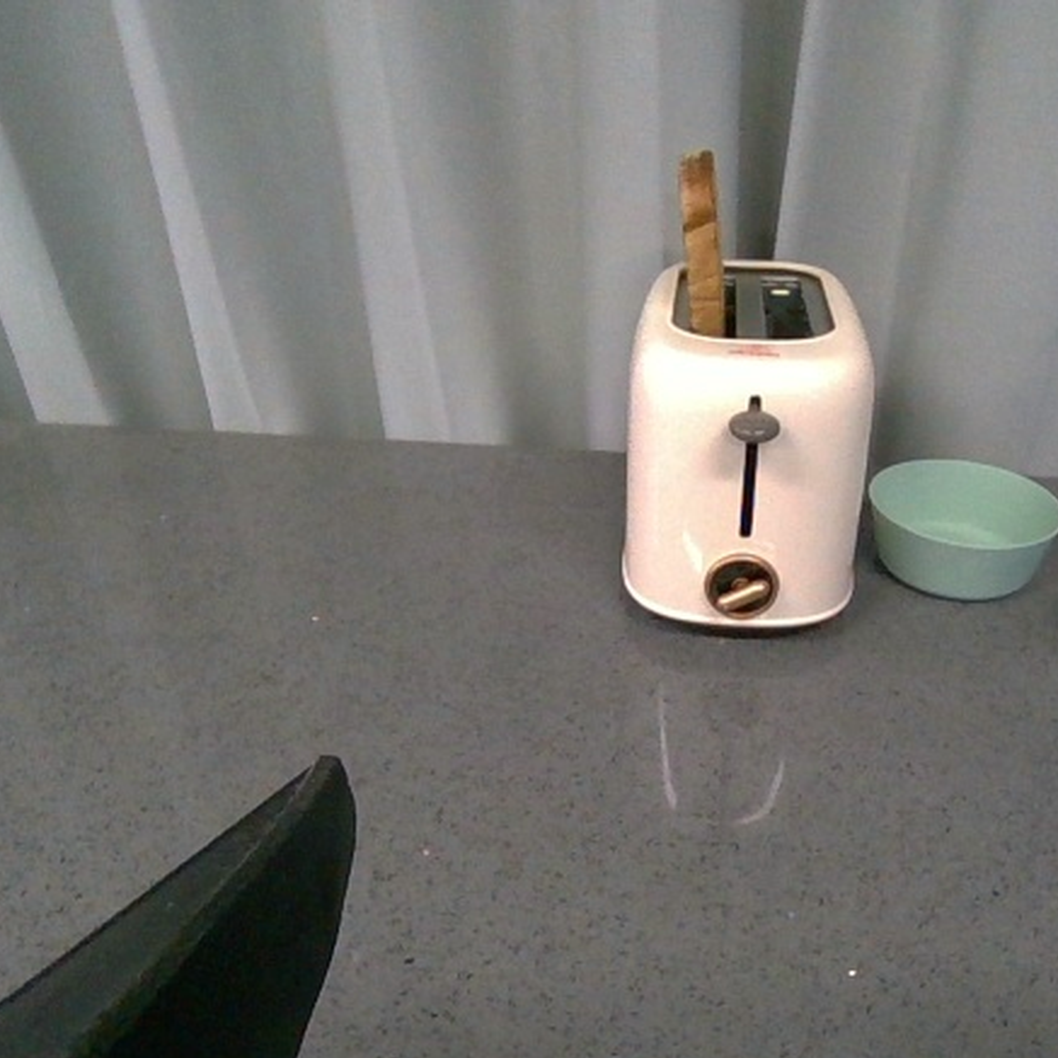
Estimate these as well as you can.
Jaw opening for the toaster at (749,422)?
0.12 m
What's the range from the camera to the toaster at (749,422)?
0.46 m
